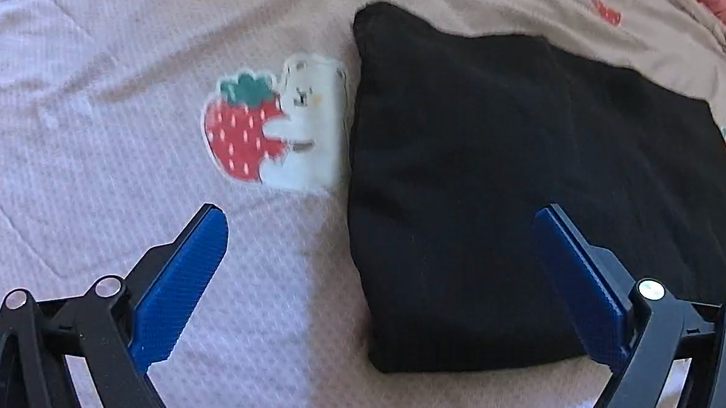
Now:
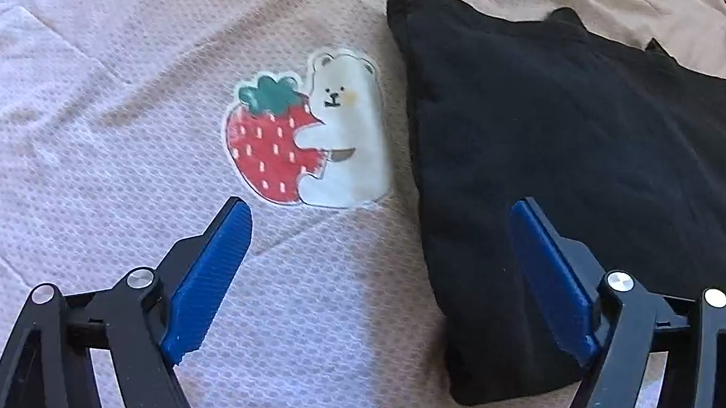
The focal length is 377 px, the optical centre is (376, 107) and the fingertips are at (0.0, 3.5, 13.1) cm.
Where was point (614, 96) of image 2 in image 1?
[567, 108]
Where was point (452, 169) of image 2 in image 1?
[389, 163]
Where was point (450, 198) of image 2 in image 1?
[390, 191]
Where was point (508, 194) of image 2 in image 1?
[442, 190]
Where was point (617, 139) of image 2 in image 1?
[563, 146]
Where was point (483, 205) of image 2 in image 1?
[419, 200]
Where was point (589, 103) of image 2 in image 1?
[538, 111]
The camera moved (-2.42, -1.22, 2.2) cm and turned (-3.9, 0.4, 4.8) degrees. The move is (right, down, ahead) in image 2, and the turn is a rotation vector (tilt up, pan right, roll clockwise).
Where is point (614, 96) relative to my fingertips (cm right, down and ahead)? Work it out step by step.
In image 1: (567, 108)
Lens distortion: too large to triangulate
Depth ≈ 21.1 cm
Right of the camera ≈ 15.5 cm
Down from the camera ≈ -0.7 cm
Offset = (right, down, depth) − fingertips = (15.5, -0.7, 21.1) − (0.0, 3.5, 13.1) = (15.5, -4.2, 8.0) cm
Between the fingers? no
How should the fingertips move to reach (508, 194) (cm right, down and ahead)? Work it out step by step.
In image 1: (442, 190)
Lens distortion: too large to triangulate
Depth ≈ 16.0 cm
Right of the camera ≈ 5.9 cm
Down from the camera ≈ 4.0 cm
Offset = (right, down, depth) − fingertips = (5.9, 4.0, 16.0) − (0.0, 3.5, 13.1) = (5.9, 0.5, 2.9) cm
Between the fingers? no
